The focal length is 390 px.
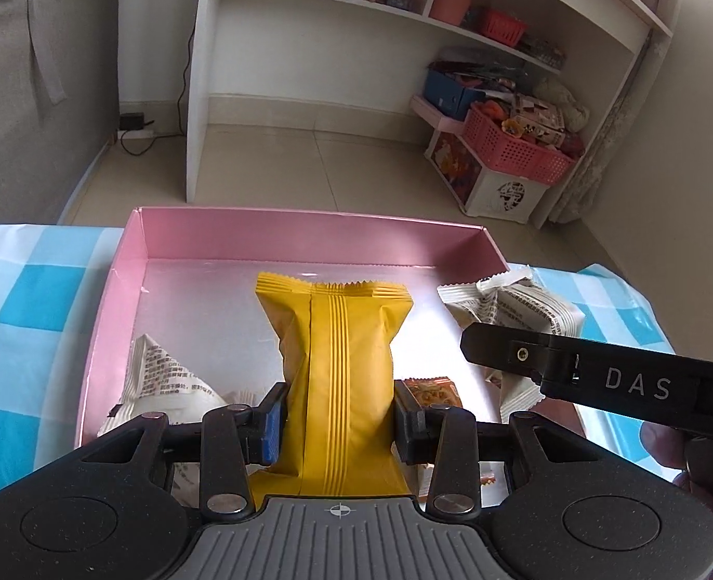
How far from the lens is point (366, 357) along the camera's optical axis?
125 mm

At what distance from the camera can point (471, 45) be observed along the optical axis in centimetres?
96.8

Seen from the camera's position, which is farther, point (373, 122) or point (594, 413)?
point (373, 122)

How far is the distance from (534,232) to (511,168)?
9.68 inches

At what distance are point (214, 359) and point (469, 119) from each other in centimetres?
96.4

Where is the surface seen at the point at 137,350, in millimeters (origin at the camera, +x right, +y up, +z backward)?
(-95, -26, -148)

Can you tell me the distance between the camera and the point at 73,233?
23.2 centimetres

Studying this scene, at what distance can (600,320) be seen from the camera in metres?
0.334

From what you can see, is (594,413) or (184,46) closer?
(594,413)

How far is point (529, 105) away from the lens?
819 millimetres

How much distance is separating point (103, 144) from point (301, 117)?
1.891 ft

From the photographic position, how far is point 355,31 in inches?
35.74

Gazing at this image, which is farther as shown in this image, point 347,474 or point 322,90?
point 322,90

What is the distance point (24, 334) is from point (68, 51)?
592 millimetres

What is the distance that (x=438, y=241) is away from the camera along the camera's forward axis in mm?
283

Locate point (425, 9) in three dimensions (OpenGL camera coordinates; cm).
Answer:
(16.8, 65.8, -73.0)

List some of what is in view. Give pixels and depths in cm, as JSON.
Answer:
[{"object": "yellow snack packet", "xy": [336, 369], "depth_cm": 12.1}, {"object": "pink box", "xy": [310, 236], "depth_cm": 25.7}]

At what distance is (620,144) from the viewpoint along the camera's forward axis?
82.1cm
